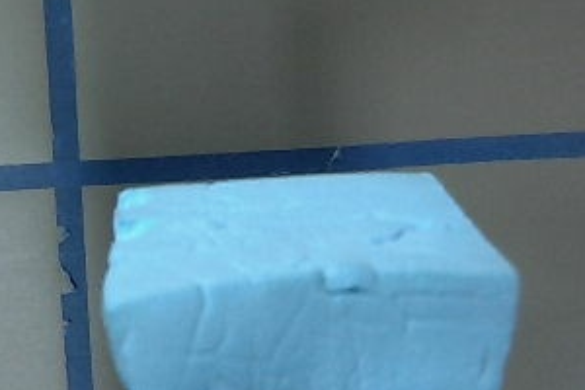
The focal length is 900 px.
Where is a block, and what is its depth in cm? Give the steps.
Position in the image: (312, 326)
Opposite edges: (117, 364), (504, 364)
Apparent span = 504 - 117 = 387 px
True span: about 5.9 cm
Distance = focal length * true span / apparent span = 900 * 5.9 / 387 = 13.7 cm
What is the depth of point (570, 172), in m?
0.347
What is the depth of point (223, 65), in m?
0.332
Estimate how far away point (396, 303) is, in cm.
14.0
